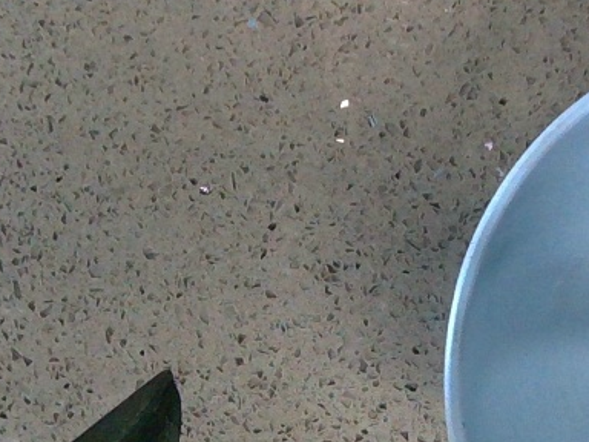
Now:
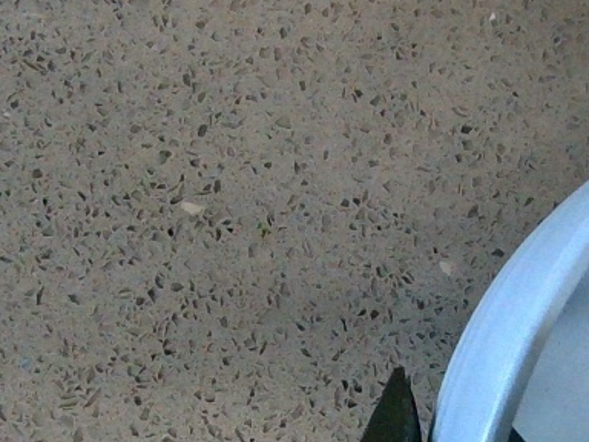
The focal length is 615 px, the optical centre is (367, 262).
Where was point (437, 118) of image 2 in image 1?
out of view
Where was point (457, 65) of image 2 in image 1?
out of view
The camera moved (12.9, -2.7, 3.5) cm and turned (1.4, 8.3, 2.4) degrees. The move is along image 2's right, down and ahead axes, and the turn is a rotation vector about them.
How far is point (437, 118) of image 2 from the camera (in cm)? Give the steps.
Match in image 1: out of view, so can't triangulate
Depth by eye ≈ 16.1 cm
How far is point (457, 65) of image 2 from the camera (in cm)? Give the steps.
Match in image 1: out of view, so can't triangulate
Depth by eye ≈ 16.4 cm
